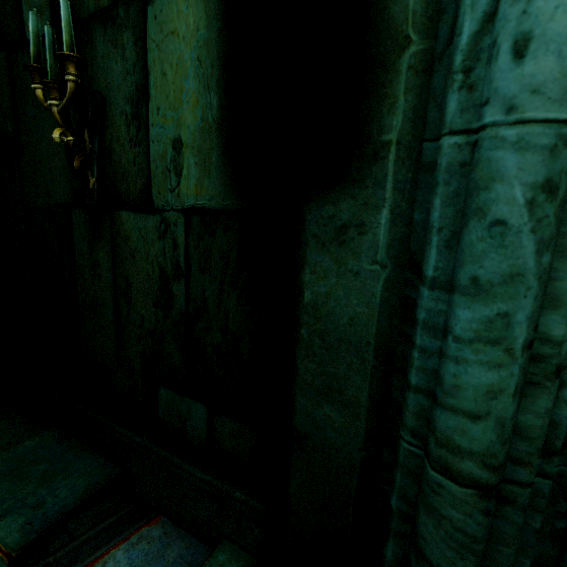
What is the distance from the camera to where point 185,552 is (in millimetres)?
1606

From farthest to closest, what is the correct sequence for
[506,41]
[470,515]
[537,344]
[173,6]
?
[173,6], [470,515], [537,344], [506,41]

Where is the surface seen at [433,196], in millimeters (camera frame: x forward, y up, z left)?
(600, 162, -278)

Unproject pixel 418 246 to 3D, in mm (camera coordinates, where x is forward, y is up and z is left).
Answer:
(656, 74, -273)

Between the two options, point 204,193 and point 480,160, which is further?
point 204,193

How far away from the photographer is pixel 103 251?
209cm

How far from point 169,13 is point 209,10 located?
25 centimetres

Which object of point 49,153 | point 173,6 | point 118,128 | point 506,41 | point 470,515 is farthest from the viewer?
point 49,153

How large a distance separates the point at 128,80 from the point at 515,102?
191 cm

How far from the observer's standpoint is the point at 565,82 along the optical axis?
1.42 ft

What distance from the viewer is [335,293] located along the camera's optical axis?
742 mm

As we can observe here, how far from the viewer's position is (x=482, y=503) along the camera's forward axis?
22.8 inches

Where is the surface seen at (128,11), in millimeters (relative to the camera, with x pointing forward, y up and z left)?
(1651, 1389, 793)

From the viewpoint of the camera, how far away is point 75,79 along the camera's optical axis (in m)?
1.63

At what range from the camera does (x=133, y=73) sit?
5.59ft

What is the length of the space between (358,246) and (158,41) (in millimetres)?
1621

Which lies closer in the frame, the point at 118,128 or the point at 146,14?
the point at 146,14

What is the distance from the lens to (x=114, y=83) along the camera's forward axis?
1.79 metres

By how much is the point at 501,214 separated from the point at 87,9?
2.39 metres

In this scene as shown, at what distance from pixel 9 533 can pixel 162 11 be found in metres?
2.63

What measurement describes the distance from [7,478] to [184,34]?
2.60 m

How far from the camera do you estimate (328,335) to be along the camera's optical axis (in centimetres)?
77

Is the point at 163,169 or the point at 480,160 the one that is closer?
the point at 480,160
